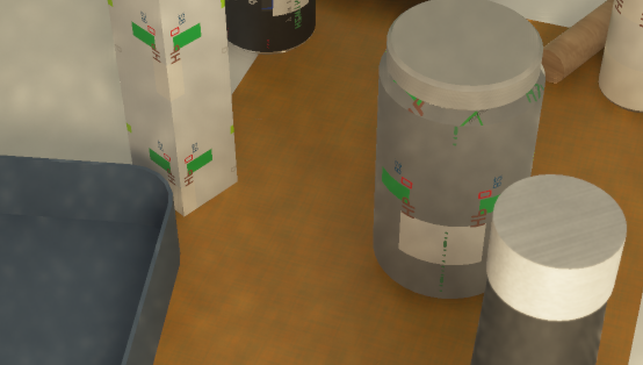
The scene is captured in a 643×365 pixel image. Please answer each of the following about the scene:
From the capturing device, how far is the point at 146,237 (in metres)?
0.67

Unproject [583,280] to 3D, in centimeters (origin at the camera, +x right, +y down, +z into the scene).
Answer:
(5.7, 2.1, 25.5)

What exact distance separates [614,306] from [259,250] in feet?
0.66

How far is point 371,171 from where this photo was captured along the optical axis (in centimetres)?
71.7

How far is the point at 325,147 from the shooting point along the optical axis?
73.3 centimetres

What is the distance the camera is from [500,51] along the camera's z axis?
1.834ft

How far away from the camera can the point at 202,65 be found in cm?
63.3

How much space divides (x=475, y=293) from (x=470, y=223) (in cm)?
5.6

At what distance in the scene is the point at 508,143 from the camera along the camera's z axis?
1.853ft

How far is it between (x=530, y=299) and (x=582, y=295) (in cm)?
1.1

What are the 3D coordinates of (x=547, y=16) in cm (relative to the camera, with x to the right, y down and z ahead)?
(16.2, -11.9, 83.7)

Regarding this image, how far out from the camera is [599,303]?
0.26 meters

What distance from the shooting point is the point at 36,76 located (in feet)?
2.58
